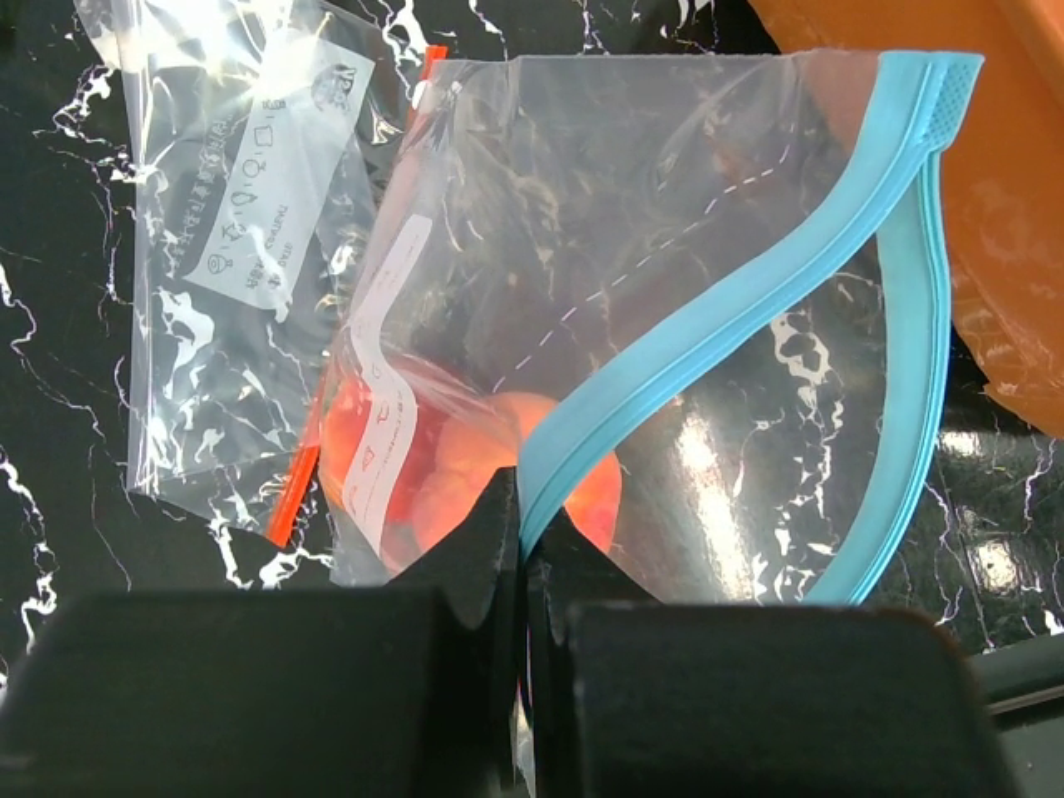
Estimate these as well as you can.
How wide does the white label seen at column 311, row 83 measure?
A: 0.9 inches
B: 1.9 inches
B
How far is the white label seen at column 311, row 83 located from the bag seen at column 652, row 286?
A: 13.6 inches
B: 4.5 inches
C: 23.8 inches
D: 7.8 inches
D
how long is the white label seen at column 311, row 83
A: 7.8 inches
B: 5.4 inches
B
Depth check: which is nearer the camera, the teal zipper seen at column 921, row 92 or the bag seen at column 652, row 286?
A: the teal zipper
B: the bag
A
